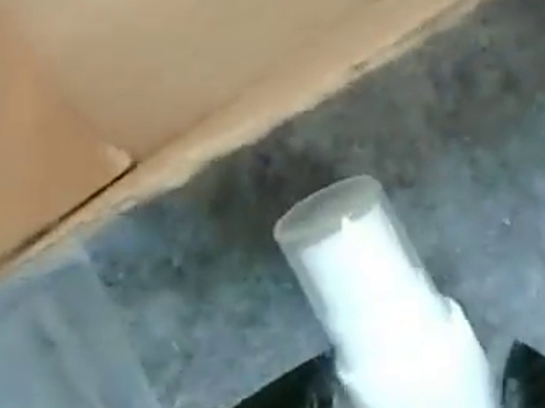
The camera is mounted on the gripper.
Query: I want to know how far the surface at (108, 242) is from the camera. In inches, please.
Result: 5.0 inches.
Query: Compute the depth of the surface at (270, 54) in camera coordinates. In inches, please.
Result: 4.5 inches.
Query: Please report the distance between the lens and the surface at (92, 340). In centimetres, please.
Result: 13.4 centimetres.
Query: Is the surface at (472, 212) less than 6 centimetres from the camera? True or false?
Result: False.
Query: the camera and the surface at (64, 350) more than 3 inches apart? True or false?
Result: True.
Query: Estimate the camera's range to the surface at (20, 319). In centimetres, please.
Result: 13.4 centimetres.
